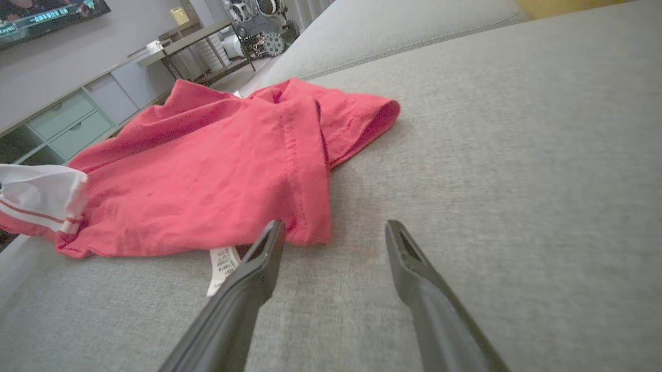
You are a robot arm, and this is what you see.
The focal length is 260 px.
hey which is further back, point (132,36) or point (181,181)
1) point (181,181)
2) point (132,36)
-> 2)
depth of point (613,258)
A rough figure will do.
-> 4 inches.
Which one is deeper in the image, point (394,329) or point (406,133)?
1) point (394,329)
2) point (406,133)
-> 2)
What depth would a depth sensor at the camera report for point (573,52)?
1) 5 inches
2) 7 inches
3) 12 inches
4) 3 inches
-> 2)
Distance from point (132,36) to point (181,181)?
1) 124 inches
2) 30 inches
3) 61 inches
4) 252 inches
-> 1)
Point (55,259) is how far from the camera?
1) 10 inches
2) 19 inches
-> 1)
I need the actual distance from point (406,133) to point (613,258), not the on-screen one.
1) 14 inches
2) 3 inches
3) 5 inches
4) 8 inches
-> 3)
